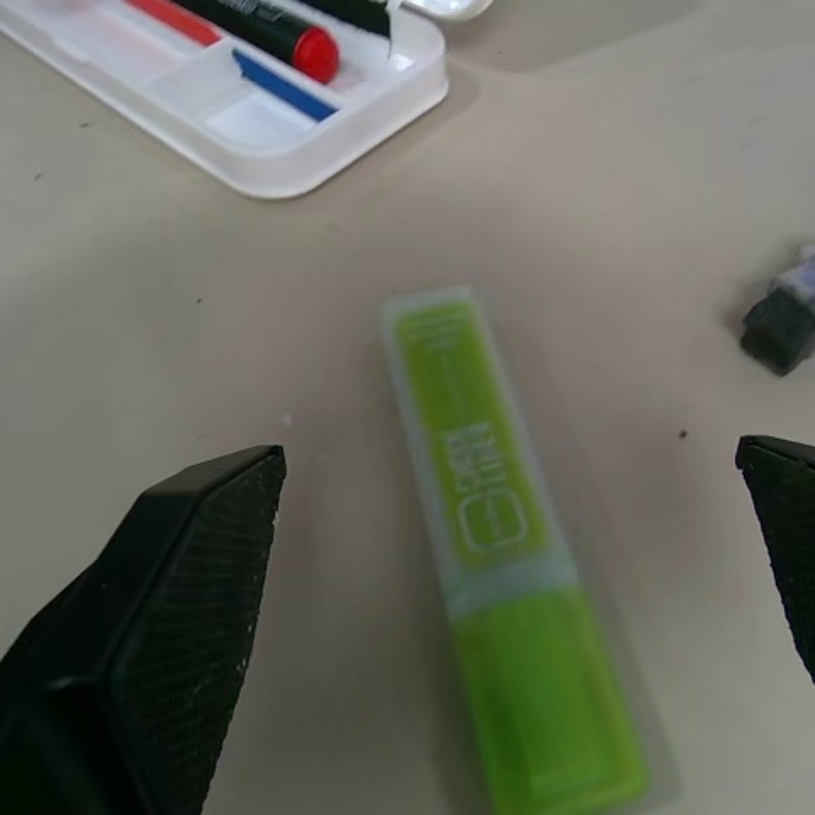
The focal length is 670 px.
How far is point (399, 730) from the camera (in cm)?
11.5
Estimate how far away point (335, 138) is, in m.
0.20
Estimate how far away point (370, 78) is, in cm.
22.7
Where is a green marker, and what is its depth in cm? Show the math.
Position in the image: (501, 542)
Edge pixels: (438, 569), (563, 539)
Size in the image = sqrt((563 - 438)**2 + (569 - 539)**2) = 129 px
Physical size ~ 2.5 cm
Depth = focal length * physical size / size in the image = 670 * 2.5 / 129 = 13.0 cm
